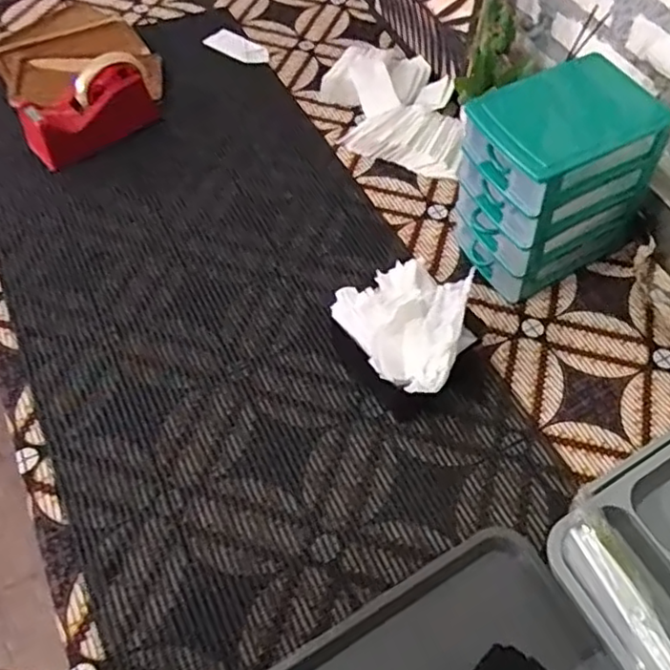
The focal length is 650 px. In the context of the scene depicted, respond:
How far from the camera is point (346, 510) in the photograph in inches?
25.32

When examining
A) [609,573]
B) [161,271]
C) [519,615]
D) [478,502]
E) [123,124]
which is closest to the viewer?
[609,573]

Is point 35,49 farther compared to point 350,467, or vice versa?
point 35,49

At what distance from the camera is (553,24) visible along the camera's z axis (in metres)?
0.823

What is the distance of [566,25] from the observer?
807 mm

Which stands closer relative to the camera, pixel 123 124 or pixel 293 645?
pixel 293 645

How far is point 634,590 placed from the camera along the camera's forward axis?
0.500 m

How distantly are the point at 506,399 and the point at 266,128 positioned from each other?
1.806ft

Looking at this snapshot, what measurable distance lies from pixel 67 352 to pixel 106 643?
1.001 ft

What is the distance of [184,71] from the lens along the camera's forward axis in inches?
43.22

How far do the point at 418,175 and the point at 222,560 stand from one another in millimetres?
551

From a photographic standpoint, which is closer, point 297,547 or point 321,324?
point 297,547

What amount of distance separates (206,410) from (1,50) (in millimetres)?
765

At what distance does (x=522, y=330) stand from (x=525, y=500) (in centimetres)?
20.3

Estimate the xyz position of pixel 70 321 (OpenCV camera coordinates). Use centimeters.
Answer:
(-29.9, -1.9, 81.2)

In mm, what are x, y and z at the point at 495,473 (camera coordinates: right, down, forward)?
(164, 139, 655)

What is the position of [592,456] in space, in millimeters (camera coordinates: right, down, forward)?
(266, 125, 653)

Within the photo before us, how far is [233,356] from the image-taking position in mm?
747

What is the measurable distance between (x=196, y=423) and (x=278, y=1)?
848mm

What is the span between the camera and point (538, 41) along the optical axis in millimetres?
860

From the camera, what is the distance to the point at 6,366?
77.3 centimetres

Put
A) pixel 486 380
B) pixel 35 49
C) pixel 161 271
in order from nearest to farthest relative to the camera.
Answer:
pixel 486 380, pixel 161 271, pixel 35 49

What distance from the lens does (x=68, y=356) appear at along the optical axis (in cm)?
76.0
